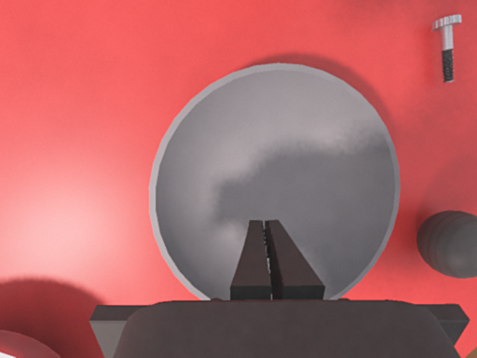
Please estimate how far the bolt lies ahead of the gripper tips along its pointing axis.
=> 8.1 cm
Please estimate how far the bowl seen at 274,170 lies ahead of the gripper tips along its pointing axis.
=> 4.1 cm
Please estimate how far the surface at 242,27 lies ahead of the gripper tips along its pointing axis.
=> 7.2 cm
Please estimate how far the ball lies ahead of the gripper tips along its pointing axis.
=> 1.6 cm
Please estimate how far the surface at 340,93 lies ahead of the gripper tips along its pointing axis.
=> 4.3 cm
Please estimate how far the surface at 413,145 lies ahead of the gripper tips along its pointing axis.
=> 6.5 cm
